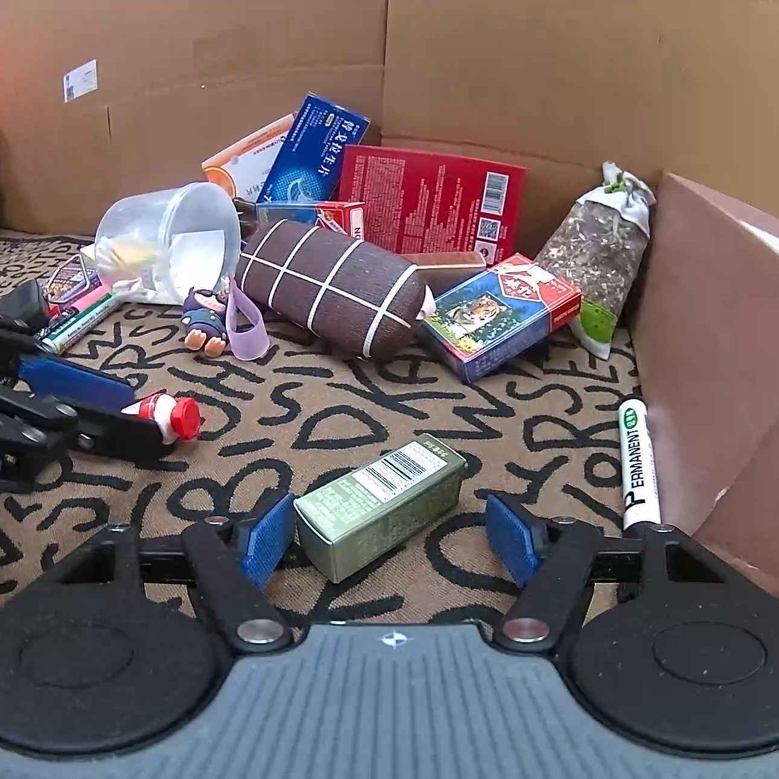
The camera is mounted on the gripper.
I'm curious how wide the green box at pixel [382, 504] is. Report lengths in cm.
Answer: 3.0 cm.
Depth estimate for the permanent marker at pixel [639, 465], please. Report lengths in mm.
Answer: 177 mm.
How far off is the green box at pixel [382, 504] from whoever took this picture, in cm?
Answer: 14.3 cm.
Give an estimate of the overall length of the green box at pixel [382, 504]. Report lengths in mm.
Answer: 65 mm.
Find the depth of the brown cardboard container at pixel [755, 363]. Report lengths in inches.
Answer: 4.4 in.
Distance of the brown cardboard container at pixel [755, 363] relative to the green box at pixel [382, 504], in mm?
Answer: 133 mm.
